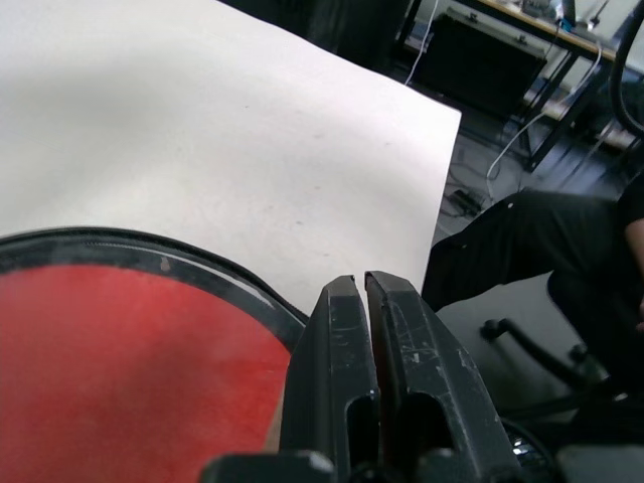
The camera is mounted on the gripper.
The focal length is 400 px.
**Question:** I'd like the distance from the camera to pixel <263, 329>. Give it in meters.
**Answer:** 0.183 m.

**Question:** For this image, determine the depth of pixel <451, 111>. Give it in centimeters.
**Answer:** 49.2 cm.

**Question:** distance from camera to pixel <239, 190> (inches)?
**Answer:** 10.5 in.

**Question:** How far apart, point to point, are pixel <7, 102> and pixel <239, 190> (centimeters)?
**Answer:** 15.6 cm.

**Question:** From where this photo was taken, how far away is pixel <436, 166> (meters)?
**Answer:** 0.379 m.

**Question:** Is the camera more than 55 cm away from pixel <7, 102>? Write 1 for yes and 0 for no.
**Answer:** 0

